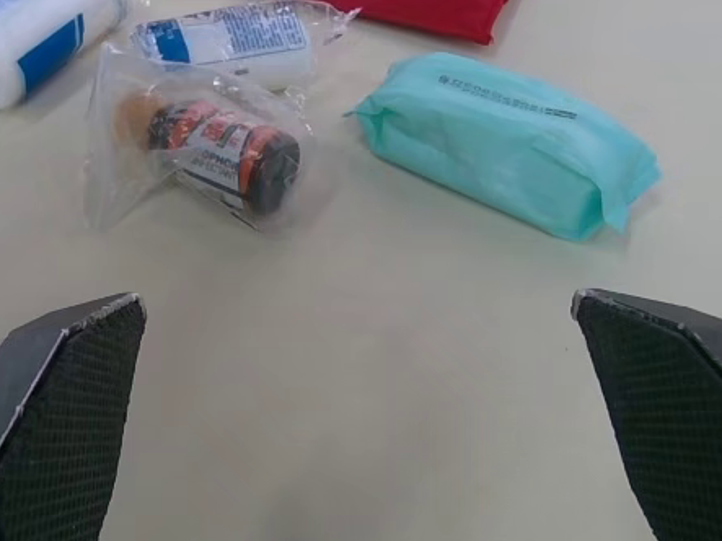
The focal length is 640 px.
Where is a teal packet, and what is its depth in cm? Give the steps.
Location: (466, 124)
Edges: (383, 85), (636, 197)
Span in pixels = √((636 − 383)² + (197 − 85)²) = 277 px
Actual span ≈ 9.8 cm
Depth = focal length × actual span / span in pixels = 640 × 9.8 / 277 = 22.6 cm
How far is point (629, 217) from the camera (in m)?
0.218
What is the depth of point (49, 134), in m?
0.237
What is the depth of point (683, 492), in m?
0.074
